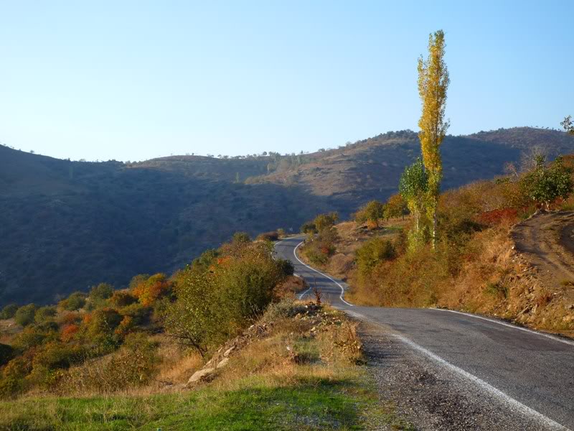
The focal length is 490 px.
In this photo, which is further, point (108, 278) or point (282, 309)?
point (108, 278)

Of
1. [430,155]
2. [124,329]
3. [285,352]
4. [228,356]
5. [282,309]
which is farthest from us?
[124,329]

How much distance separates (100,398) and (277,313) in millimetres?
7263

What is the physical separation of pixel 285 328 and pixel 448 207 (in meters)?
20.9

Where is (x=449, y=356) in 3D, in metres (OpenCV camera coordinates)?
(3.00, 2.60, 8.97)

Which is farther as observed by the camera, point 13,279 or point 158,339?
point 13,279

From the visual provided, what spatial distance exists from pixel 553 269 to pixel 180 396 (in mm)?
14107

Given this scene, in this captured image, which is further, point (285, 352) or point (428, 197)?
point (428, 197)

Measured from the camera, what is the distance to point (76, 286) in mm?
69375

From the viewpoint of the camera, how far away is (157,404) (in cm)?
751

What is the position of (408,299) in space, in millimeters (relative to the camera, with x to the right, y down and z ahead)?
(6857, 4754, 27406)

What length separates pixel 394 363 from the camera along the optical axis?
28.3 feet

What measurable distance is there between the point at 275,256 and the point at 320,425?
52415 millimetres

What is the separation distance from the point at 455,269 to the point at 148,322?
25.0 meters

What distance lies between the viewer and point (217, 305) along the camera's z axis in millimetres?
18984

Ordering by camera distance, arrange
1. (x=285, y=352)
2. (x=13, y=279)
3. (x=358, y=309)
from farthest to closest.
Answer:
(x=13, y=279) → (x=358, y=309) → (x=285, y=352)

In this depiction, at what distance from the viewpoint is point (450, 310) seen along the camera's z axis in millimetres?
18266

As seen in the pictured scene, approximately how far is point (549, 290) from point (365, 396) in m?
10.6

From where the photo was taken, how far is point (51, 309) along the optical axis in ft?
157

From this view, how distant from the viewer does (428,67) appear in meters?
26.8

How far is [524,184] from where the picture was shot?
2834 cm

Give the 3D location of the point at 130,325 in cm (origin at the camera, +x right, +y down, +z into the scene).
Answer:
(-1198, 836, 3716)

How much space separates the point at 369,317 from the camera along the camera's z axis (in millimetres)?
15359
